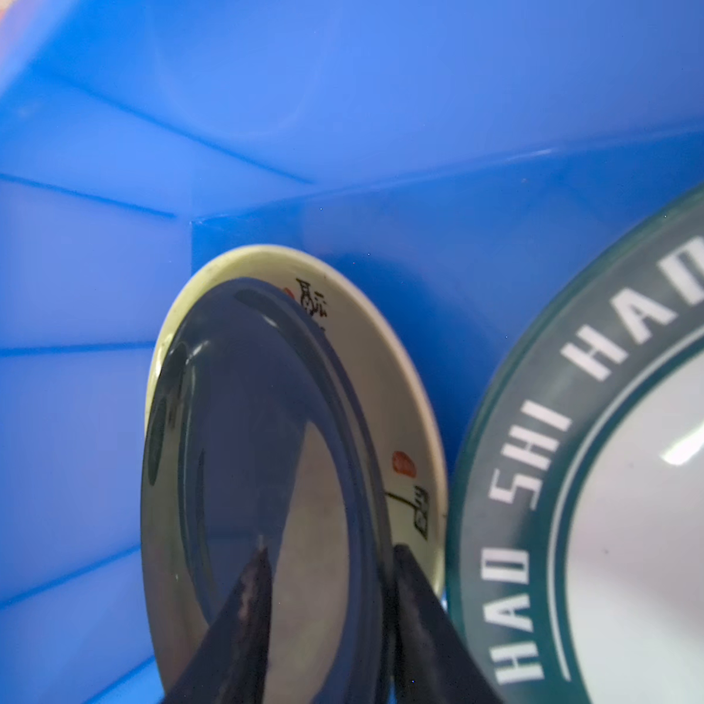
how far sideways is the teal-lettered plate near 674,487 from the tool tip
a. right: 74 millimetres b. left: 74 millimetres

a. right: 74 millimetres

Teleop check: in the wrist view, should I jog up or down to line up with the teal-lettered plate near 674,487, and how far?
a. up: 25 millimetres b. down: 25 millimetres

a. up: 25 millimetres

What's the range from the camera to the teal-lettered plate near 674,487?
a. 170 millimetres b. 83 millimetres

b. 83 millimetres

